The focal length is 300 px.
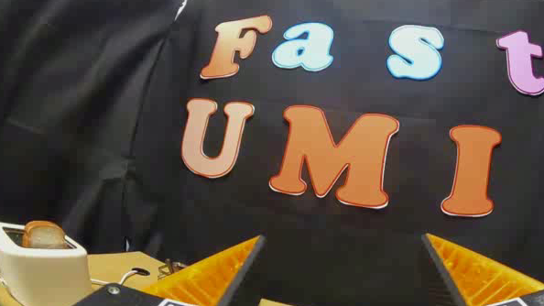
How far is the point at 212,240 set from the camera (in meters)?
1.03

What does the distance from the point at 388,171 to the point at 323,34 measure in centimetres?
63.5

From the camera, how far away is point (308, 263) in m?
0.86

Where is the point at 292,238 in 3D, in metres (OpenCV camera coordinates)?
(0.051, 0.303, 0.897)

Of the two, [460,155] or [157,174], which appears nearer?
[460,155]

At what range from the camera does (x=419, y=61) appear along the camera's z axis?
871 mm

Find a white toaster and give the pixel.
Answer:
(38, 273)

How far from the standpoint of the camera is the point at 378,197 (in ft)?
2.68

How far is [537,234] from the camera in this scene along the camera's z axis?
1.991ft

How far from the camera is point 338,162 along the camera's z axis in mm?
886

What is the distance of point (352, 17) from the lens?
1.02m

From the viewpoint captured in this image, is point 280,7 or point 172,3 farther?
point 172,3

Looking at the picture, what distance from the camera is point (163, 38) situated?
4.595 feet

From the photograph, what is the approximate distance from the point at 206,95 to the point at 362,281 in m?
0.95

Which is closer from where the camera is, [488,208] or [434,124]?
[488,208]

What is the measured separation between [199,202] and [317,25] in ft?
2.93

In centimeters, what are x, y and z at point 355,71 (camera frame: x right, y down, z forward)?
(27.7, -31.4, 95.1)

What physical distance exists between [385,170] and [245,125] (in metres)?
0.51
